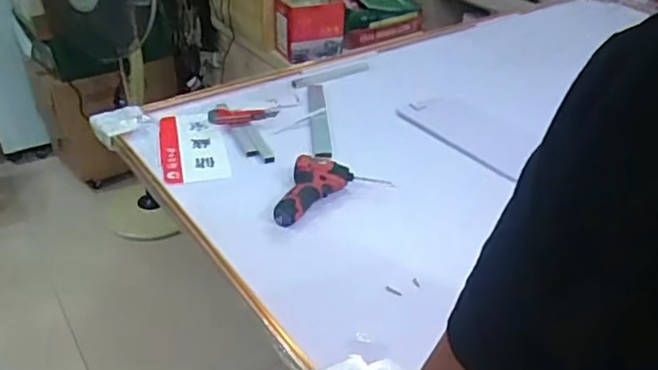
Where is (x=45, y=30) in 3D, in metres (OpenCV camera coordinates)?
(-1.215, -0.662, 2.443)

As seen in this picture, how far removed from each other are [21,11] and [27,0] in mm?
161

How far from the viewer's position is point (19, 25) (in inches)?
98.05

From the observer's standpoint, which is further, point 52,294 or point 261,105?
point 52,294

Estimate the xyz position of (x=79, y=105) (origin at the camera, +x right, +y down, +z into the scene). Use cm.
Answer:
(-112.5, -35.7, 256.9)

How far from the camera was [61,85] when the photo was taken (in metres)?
2.546

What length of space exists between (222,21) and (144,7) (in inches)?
11.27

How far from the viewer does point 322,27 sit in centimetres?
174.7

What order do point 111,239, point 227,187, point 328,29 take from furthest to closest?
point 111,239 → point 328,29 → point 227,187

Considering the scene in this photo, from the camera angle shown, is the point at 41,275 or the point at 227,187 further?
the point at 41,275

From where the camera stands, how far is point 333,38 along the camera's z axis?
177.2cm

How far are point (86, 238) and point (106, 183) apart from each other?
66.6 cm

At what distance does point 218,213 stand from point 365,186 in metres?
0.307

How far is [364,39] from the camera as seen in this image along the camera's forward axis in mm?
1836

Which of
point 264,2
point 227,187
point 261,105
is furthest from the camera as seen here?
point 264,2

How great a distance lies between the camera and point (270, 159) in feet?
4.229

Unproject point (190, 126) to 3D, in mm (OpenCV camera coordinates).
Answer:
(-346, -145, 1424)

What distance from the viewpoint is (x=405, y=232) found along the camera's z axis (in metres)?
1.215

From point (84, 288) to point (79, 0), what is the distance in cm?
109.1

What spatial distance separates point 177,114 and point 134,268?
1.079 metres

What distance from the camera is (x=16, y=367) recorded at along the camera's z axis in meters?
1.875

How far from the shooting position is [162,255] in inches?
92.58
